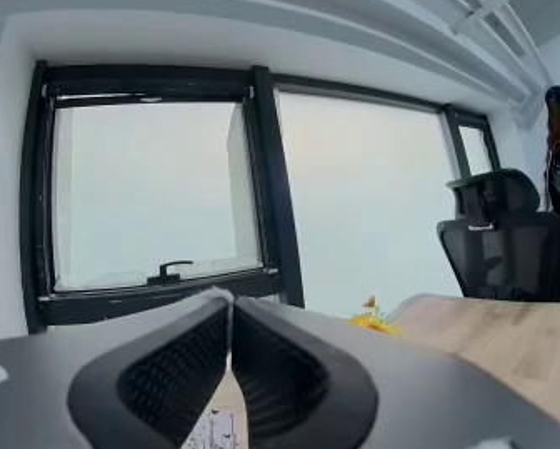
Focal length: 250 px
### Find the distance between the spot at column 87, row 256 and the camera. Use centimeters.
74.0 cm.

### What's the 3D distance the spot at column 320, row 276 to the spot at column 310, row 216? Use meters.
0.265 m.

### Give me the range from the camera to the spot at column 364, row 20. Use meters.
0.978 m.

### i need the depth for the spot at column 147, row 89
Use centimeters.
76.2 cm.

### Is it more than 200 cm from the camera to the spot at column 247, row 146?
No.

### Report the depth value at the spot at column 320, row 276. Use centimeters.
112.4 cm.

